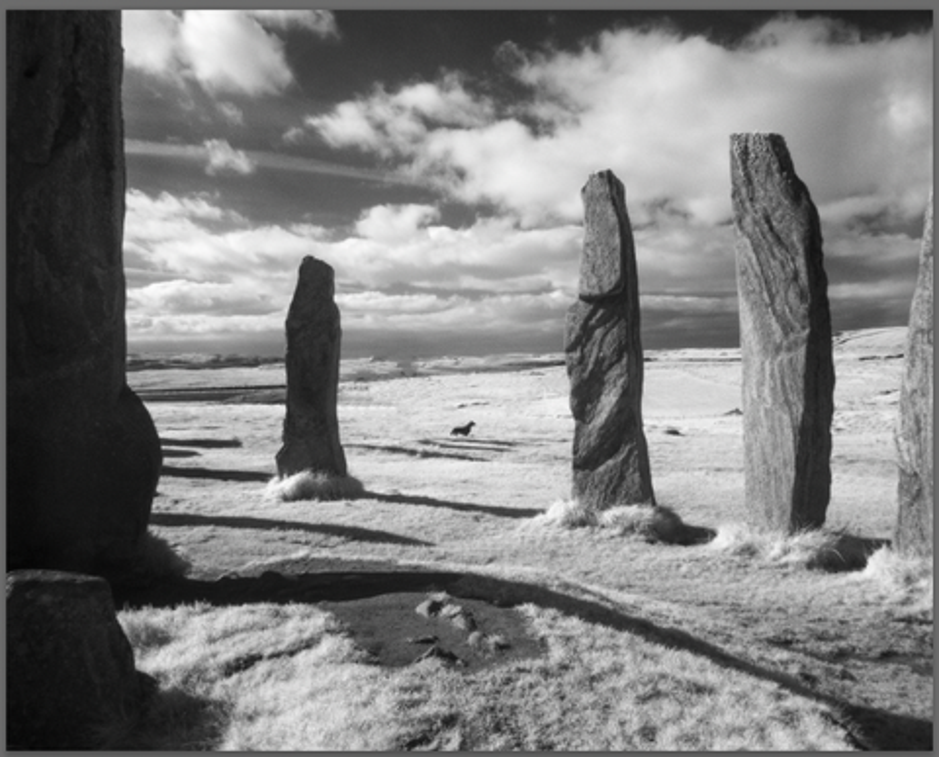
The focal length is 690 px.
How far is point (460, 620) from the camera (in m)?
6.678
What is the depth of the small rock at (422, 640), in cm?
608.2
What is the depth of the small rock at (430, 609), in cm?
696.9
